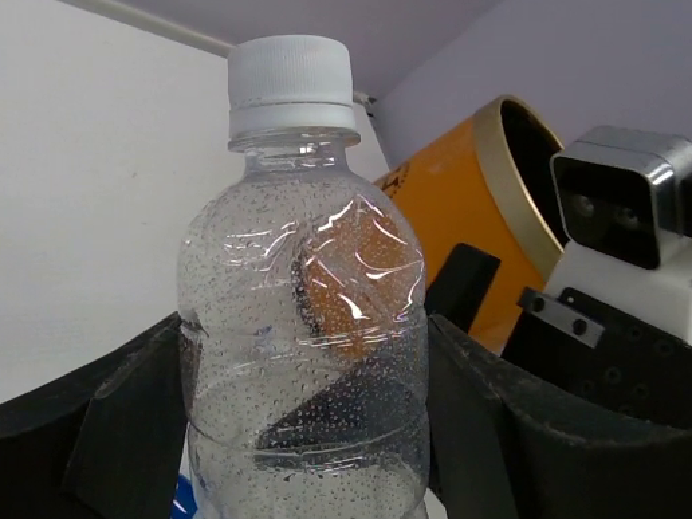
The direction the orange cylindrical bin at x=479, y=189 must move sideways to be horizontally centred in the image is left.
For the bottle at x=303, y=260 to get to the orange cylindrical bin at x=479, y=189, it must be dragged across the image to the right.
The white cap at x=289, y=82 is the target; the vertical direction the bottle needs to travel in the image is up.
